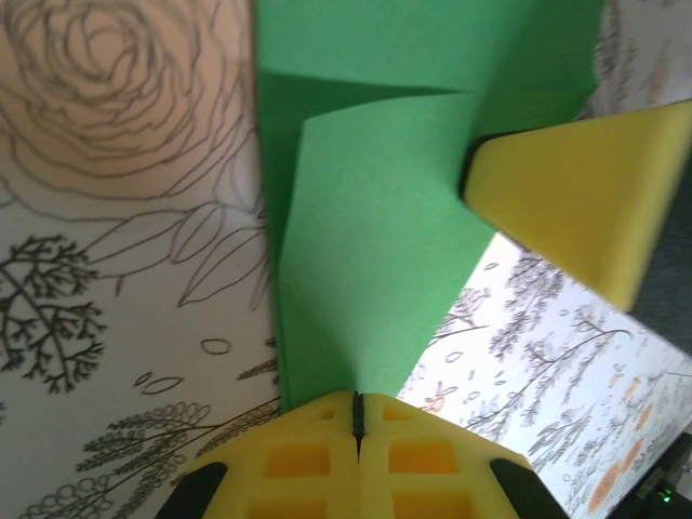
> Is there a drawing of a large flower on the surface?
Yes, there is.
> From the camera, how far is the point at 110,488? I need it in centimeters.
The point at 110,488 sits about 7.0 cm away.
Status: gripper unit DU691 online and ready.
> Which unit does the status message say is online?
DU691
> Estimate the true distance between the point at 67,403 and the point at 110,488. I need it in centimeters.
Looks like 1.9 cm.
> Is the paper located at 368,238 or the point at 67,403 the nearer one?
It looks like the point at 67,403 is nearer.
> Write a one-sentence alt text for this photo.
Yellow gripper fingers meet at the edge of a folded green sheet lying on a surface printed with flowers and plants.
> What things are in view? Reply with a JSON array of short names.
["folded green sheet", "yellow gripper fingers", "yellow block-like object", "floral-patterned surface"]
> The point at 386,425 to the paper located at 368,238, how far? I need it in centimeters.
Straight line: 3.5 cm.
